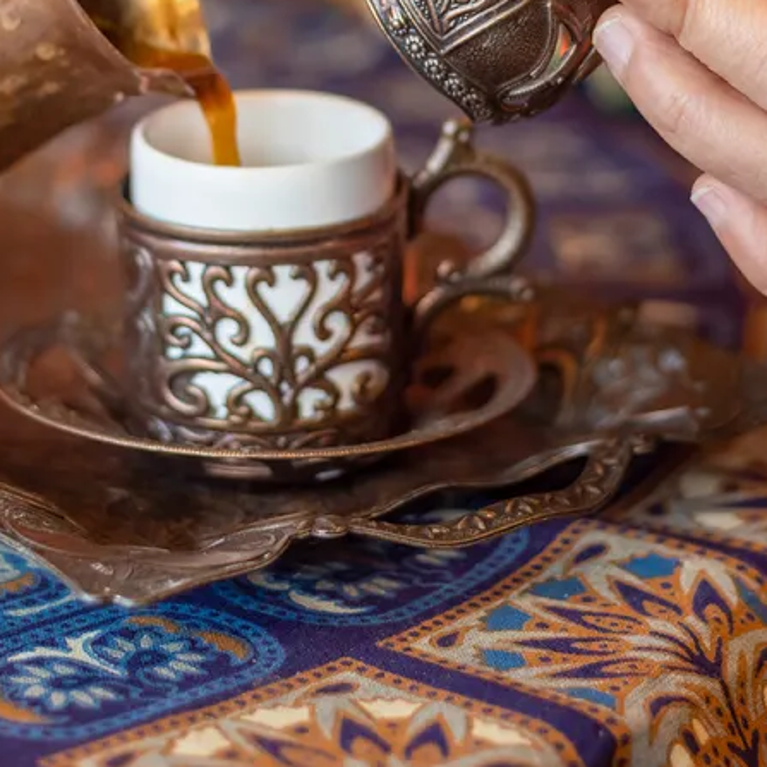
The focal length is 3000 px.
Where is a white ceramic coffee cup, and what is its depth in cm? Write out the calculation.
Position in the image: (275, 170)
Endpoints: (132, 174), (393, 157)
Size in the image = sqrt((393 - 132)**2 + (174 - 157)**2) = 262 px
True size ~ 5.5 cm
Depth = focal length * true size / size in the image = 3000 * 5.5 / 262 = 63.0 cm
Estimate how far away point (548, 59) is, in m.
0.613
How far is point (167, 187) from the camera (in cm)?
62.3
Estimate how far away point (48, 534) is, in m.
0.579
